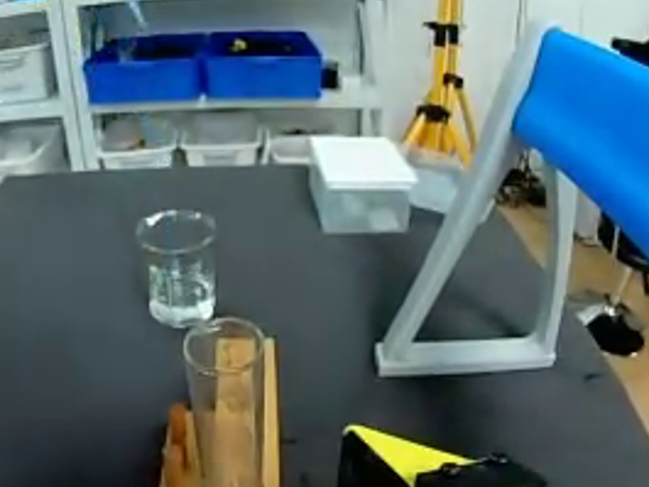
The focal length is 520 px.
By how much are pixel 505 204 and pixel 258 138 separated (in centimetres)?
125.0

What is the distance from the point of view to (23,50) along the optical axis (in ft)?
5.213

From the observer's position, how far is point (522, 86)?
0.293 metres

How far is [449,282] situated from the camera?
51.7 centimetres

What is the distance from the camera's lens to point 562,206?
34.6cm

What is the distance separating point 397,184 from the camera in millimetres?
561

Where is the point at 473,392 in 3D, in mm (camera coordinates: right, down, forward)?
(125, 115, 392)

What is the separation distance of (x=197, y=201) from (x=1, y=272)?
0.834 feet

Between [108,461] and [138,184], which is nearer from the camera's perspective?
[108,461]

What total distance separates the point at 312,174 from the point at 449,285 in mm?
237

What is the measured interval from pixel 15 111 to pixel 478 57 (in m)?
2.075

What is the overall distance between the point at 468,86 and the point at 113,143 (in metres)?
1.675

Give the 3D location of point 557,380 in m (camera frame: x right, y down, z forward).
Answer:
(0.210, 0.112, 0.407)

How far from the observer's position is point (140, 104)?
1721 millimetres

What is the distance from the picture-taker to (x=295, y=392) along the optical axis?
0.379 m

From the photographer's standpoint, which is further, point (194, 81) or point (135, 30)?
point (135, 30)

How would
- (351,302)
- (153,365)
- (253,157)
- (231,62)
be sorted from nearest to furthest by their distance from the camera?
(153,365) < (351,302) < (231,62) < (253,157)

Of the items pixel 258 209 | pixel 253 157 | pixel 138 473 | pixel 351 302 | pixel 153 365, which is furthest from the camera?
pixel 253 157

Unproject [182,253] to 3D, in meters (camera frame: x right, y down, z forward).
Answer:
(-0.107, 0.007, 0.381)

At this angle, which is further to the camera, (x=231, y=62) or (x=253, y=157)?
(x=253, y=157)

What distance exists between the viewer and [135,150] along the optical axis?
76.68 inches

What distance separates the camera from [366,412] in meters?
0.368

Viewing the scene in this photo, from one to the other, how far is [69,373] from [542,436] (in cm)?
37.6
